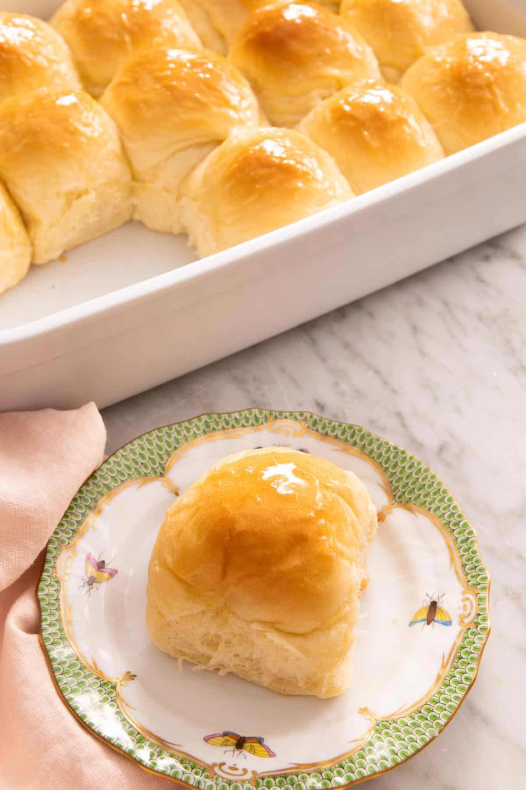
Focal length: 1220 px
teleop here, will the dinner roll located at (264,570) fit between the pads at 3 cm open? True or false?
false
